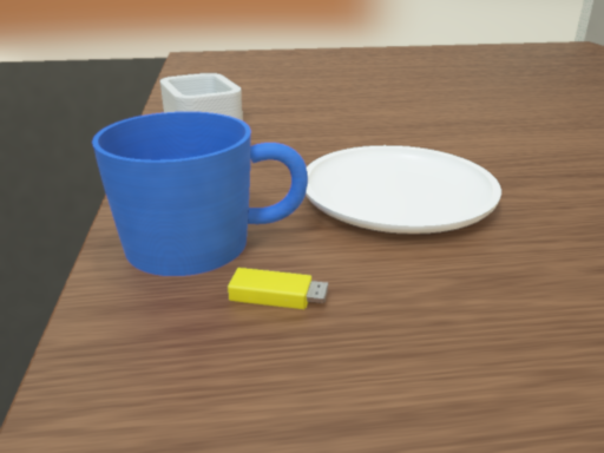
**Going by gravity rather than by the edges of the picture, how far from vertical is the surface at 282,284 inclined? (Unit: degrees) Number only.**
89

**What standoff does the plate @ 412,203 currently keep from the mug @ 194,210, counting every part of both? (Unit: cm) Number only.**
2.3

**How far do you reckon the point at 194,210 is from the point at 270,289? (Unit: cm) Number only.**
5.6

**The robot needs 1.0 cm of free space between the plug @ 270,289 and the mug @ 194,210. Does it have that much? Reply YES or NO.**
YES

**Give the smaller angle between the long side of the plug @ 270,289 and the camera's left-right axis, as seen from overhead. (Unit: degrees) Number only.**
11

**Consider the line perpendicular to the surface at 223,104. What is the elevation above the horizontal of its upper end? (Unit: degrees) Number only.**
0

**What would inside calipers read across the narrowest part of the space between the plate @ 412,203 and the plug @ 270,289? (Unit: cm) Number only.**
6.1

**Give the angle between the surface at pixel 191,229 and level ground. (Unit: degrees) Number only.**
85

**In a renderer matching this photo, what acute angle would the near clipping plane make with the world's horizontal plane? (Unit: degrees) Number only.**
61

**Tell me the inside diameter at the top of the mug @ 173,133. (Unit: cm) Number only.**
7.9

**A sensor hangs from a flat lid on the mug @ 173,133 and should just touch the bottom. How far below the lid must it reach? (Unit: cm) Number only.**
6.7

